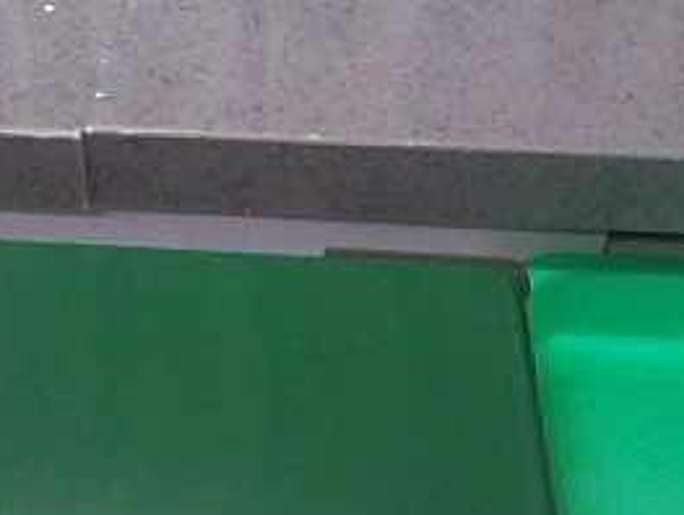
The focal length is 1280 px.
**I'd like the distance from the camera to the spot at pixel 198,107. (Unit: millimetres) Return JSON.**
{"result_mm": 541}

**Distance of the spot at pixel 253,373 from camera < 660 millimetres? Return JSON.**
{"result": true}

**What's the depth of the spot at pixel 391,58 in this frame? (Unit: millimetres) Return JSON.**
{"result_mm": 582}

